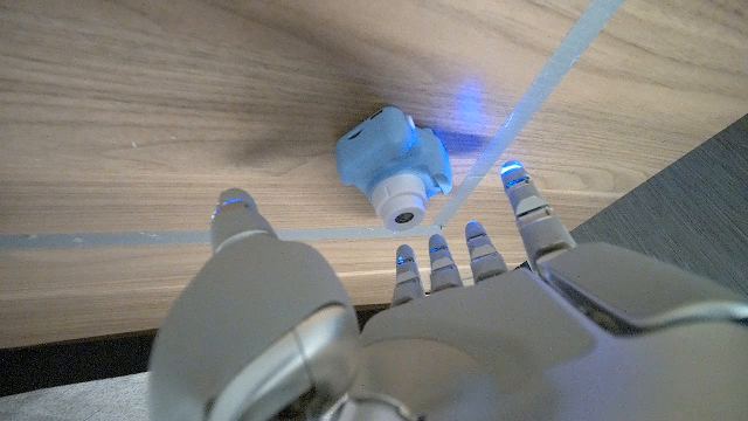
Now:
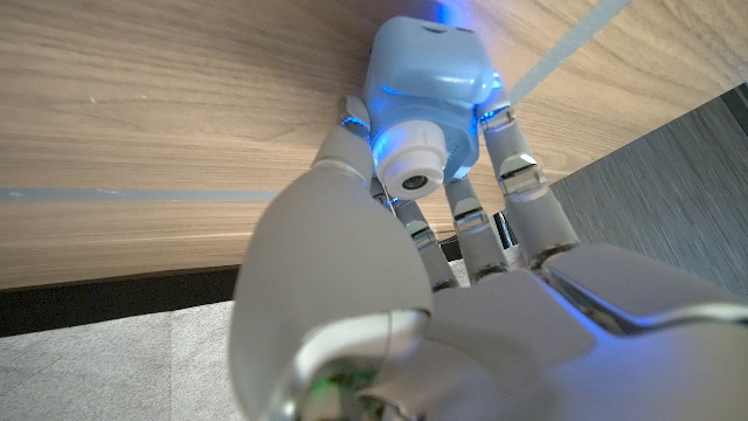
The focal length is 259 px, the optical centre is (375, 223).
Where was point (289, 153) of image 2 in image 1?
[305, 187]
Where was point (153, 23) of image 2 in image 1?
[177, 68]
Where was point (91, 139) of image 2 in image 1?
[134, 183]
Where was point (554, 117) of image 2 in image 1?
[583, 126]
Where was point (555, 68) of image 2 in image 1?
[569, 69]
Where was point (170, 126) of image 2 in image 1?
[196, 165]
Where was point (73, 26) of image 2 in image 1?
[117, 78]
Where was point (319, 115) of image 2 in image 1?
[328, 143]
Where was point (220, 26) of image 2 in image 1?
[230, 64]
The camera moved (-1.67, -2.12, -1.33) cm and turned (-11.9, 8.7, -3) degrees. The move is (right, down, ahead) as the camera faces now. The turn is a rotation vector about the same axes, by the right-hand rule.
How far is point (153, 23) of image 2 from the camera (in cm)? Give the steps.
Same point in image 1: (177, 68)
Lens distortion: small, but non-square pixels can throw off triangulation
Estimated depth ≈ 10.3 cm
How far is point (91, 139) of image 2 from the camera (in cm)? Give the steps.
Same point in image 1: (134, 183)
Lens distortion: small
With the camera's turn undone = (134, 183) rotated by (11.9, -8.7, 3) degrees = (30, 94)
Parallax in x = 30 − 91 = -61 px
Pixels from centre = 30 − 375 = -345 px
Depth = (focal length × move right − pixels from centre × move ahead) ÷ parallax = (259 × (-1.67) − (-345) × (-1.33)) ÷ (-61) = (-432.53 − 458.85) ÷ (-61) = -891.38 ÷ (-61) = 14.6 cm
